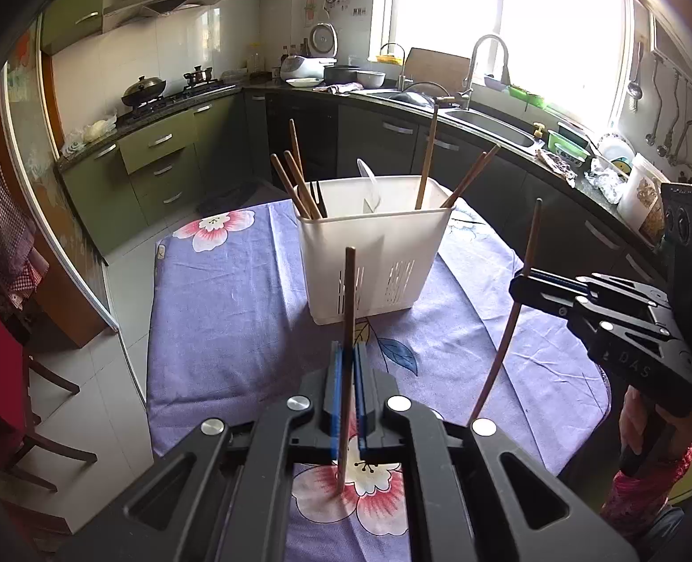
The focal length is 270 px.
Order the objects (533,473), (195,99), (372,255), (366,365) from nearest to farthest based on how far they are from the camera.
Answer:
(533,473)
(366,365)
(372,255)
(195,99)

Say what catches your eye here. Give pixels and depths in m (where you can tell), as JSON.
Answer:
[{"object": "sink", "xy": [494, 126], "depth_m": 0.932}, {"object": "purple floral tablecloth", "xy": [224, 312], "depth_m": 0.326}, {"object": "pale spoon", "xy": [369, 183], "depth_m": 0.246}, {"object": "white slotted utensil caddy", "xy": [393, 232], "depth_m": 0.229}, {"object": "dark wooden chair", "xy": [55, 377]}]

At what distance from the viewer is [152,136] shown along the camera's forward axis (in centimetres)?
104.6

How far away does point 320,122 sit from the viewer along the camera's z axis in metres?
1.127

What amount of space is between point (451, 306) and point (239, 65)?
2451mm

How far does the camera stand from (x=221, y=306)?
0.331 meters

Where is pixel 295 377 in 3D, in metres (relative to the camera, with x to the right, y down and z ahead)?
(-0.054, 0.103, 0.275)

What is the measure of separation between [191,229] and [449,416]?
49.9 cm

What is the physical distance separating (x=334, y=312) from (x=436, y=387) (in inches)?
5.60

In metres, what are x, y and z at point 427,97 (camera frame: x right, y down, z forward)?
(0.379, -0.854, 1.020)

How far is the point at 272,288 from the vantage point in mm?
354

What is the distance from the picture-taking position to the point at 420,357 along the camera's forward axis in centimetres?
29.7

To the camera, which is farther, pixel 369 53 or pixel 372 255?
pixel 369 53

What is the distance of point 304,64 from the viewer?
1152 millimetres

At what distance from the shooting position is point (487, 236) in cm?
45.4

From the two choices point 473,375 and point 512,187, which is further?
point 512,187

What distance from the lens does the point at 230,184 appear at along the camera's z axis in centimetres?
177.7

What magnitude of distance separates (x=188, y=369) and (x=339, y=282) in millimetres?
205
